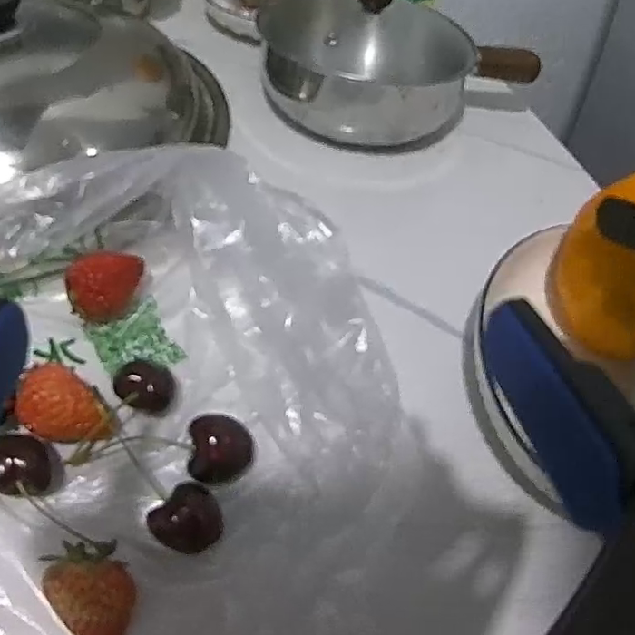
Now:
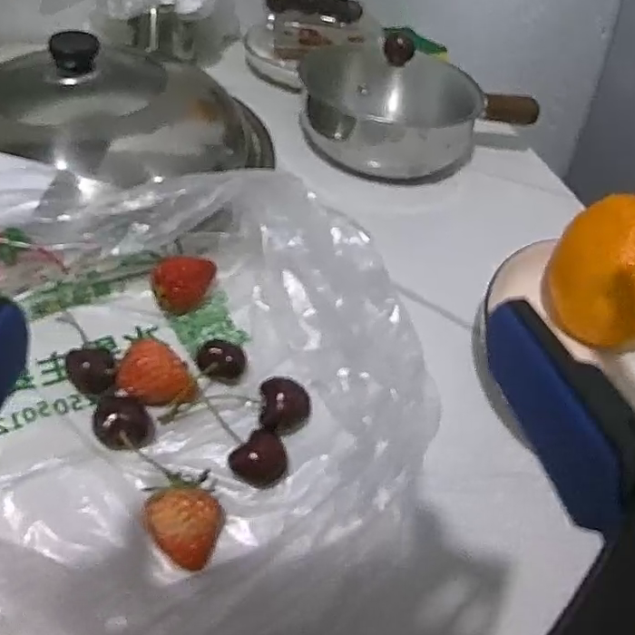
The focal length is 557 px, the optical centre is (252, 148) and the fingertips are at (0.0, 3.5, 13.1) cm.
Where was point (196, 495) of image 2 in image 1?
[98, 574]
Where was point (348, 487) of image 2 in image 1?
[300, 554]
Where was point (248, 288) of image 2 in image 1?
[183, 290]
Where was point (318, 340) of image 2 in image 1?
[265, 366]
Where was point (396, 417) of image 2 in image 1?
[362, 463]
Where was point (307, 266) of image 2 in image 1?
[251, 269]
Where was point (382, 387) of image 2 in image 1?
[345, 428]
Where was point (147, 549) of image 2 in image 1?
[53, 624]
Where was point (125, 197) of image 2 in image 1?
[23, 184]
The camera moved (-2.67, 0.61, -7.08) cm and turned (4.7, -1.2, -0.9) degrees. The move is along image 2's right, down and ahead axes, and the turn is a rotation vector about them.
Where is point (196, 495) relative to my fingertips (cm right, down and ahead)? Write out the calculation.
In image 1: (98, 574)
Lens distortion: too large to triangulate
Depth by eye ≈ 20.1 cm
Right of the camera ≈ -2.3 cm
Down from the camera ≈ 14.6 cm
From the fingertips = (right, down, depth) − fingertips = (-2.3, 14.6, 20.1) − (0.0, 3.5, 13.1) = (-2.3, 11.1, 7.0) cm
Between the fingers? no
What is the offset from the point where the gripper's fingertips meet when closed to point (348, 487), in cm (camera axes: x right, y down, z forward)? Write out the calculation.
In image 1: (300, 554)
Lens distortion: too large to triangulate
Depth by eye ≈ 22.4 cm
Right of the camera ≈ 4.6 cm
Down from the camera ≈ 15.9 cm
From the fingertips = (right, down, depth) − fingertips = (4.6, 15.9, 22.4) − (0.0, 3.5, 13.1) = (4.6, 12.4, 9.3) cm
Between the fingers? no
